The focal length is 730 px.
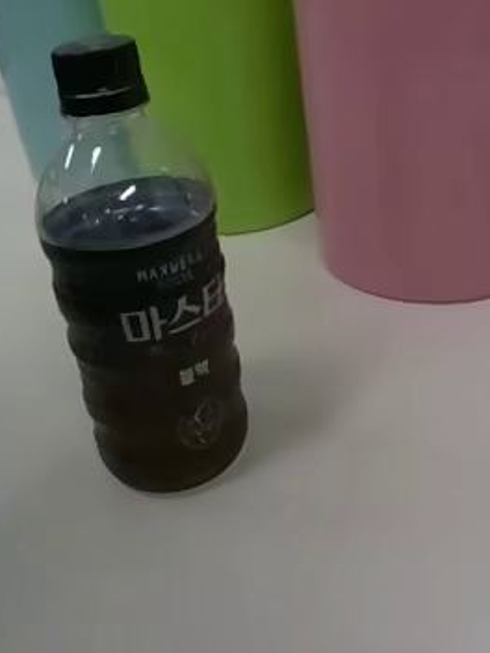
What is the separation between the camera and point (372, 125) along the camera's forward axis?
38.0 cm

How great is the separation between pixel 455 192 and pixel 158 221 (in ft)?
0.643

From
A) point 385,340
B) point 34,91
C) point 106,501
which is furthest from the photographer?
point 34,91

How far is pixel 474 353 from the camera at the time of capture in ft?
1.243

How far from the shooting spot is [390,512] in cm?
29.7

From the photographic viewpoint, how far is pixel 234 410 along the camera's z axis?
317mm

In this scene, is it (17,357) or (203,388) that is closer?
(203,388)

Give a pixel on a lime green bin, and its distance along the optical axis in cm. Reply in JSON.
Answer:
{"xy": [201, 54], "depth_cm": 45.9}

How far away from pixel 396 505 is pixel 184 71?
30.9 cm

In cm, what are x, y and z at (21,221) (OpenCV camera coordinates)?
(-18.5, -8.7, 59.9)

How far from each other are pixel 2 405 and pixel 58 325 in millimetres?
77

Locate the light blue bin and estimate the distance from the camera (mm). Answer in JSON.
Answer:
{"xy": [28, 36], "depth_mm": 570}

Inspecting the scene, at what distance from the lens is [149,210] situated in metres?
0.254

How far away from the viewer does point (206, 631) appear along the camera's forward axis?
263mm

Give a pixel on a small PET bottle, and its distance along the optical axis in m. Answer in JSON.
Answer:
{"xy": [145, 268], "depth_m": 0.257}

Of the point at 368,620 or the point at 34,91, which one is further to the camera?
the point at 34,91

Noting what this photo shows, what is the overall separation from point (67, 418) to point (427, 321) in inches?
7.90

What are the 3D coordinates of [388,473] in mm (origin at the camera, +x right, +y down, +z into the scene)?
(61, 62, 316)

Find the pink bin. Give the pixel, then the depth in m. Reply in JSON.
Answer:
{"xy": [450, 73], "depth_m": 0.350}

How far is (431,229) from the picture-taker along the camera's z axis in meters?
0.398

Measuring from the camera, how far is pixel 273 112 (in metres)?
0.488
